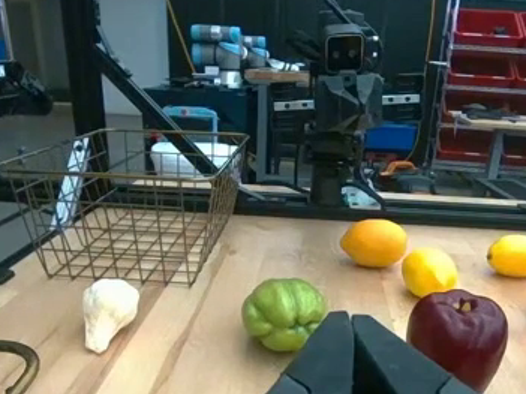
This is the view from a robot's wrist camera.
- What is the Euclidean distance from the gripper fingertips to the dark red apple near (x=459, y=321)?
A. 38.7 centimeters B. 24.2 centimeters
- B
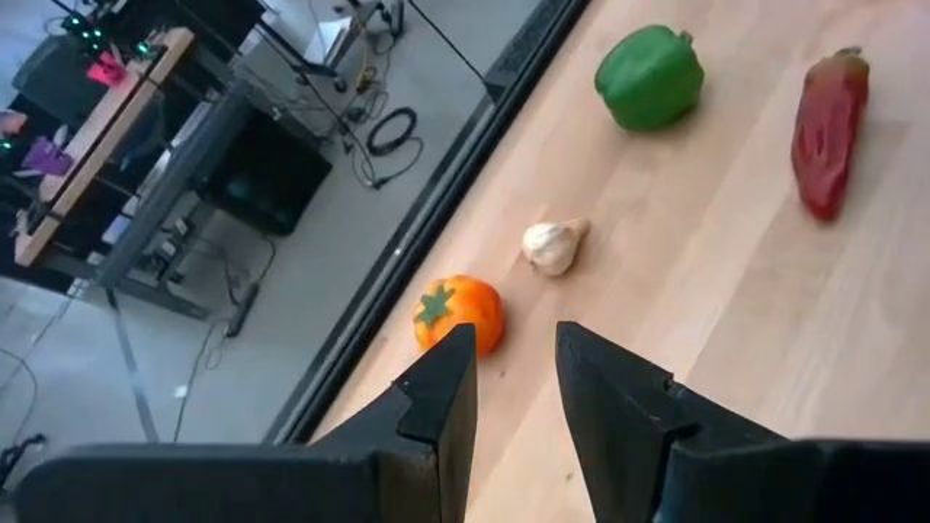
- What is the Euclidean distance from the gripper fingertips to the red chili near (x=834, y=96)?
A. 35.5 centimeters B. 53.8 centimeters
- A
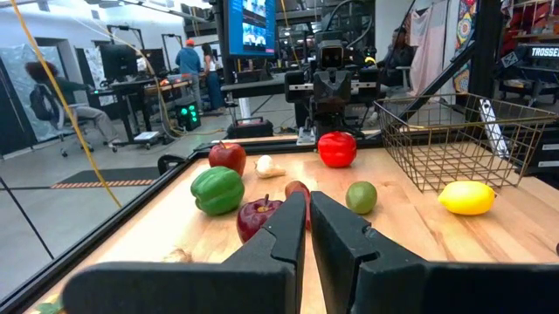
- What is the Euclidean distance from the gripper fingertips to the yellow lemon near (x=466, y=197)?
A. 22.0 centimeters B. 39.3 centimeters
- B
